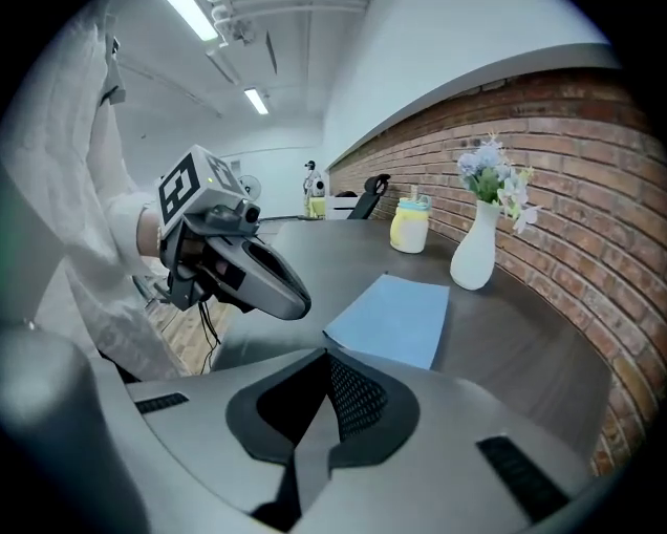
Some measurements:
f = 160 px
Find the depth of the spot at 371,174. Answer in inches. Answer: 58 inches
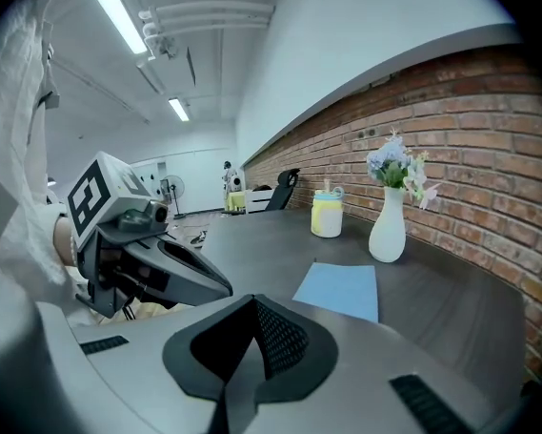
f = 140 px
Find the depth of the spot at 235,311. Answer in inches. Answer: 3 inches
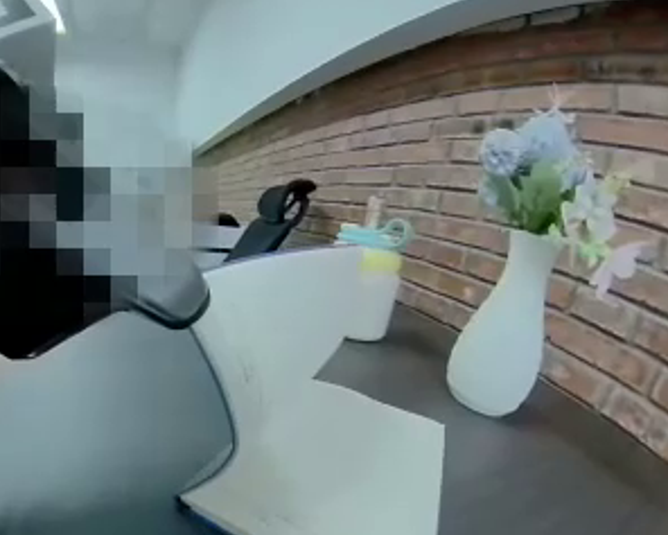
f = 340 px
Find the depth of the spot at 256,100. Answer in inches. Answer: 64 inches
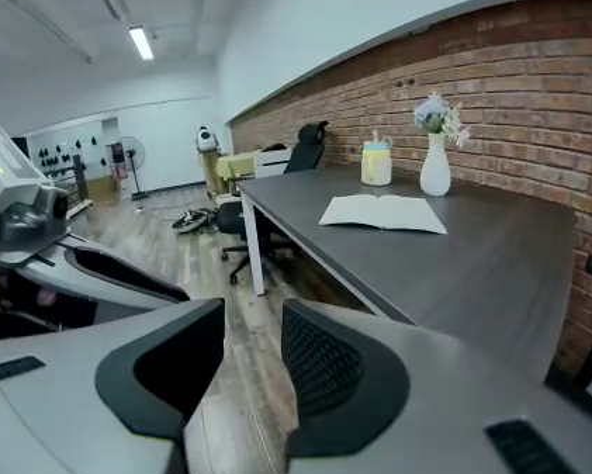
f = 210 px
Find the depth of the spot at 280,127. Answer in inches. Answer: 85 inches
